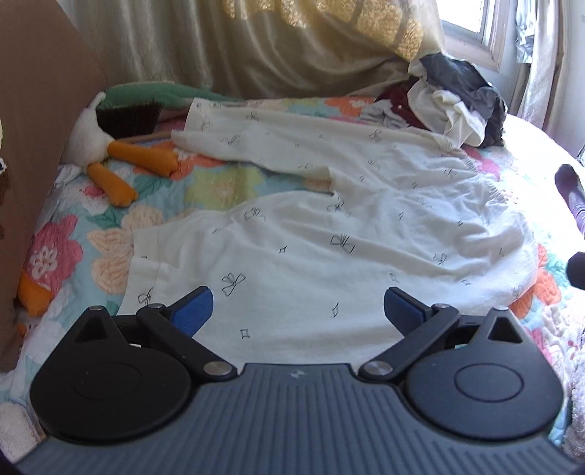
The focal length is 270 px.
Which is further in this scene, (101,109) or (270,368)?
(101,109)

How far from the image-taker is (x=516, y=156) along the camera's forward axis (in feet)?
1.83

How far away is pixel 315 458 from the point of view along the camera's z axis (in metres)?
0.03

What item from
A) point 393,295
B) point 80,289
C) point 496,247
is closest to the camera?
point 393,295

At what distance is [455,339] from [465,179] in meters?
0.43

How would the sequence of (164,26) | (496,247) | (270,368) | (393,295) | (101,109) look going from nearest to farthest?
(270,368)
(393,295)
(496,247)
(101,109)
(164,26)

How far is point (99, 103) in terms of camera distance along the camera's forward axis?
0.44 m

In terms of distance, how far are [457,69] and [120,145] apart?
2.679 feet

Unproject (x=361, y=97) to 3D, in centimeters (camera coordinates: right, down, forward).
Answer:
(19.8, -38.9, 74.6)

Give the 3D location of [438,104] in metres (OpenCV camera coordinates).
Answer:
(0.349, -0.298, 0.556)

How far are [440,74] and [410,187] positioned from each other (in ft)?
1.26

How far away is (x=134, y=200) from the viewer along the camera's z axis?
14.40 inches

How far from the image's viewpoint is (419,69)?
0.60 meters

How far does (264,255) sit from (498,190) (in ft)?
1.39

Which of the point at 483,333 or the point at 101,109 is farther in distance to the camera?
the point at 101,109

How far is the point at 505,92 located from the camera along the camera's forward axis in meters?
1.19

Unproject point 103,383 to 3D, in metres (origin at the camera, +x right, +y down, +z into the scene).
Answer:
(-0.046, 0.038, 0.045)

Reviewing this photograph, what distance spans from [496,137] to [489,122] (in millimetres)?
49

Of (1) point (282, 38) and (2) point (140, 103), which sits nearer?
(2) point (140, 103)

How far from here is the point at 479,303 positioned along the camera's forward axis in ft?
0.81

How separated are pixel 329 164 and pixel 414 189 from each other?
6.02 inches

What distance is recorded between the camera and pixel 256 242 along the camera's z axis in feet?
1.03

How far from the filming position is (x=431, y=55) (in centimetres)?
55.4
